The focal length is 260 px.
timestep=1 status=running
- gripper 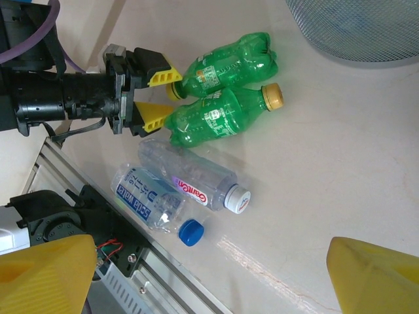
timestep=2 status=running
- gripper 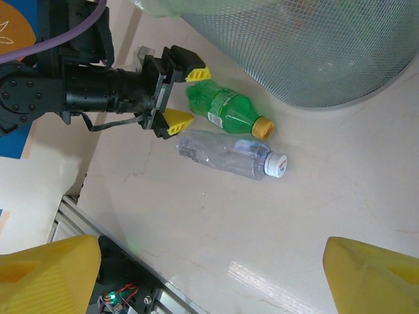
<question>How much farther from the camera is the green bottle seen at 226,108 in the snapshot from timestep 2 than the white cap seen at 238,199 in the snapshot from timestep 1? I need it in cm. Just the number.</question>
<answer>6.9</answer>
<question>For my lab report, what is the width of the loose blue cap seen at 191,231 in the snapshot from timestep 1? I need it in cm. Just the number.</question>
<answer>3.2</answer>
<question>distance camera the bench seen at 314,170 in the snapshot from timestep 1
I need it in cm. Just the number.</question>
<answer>30.1</answer>
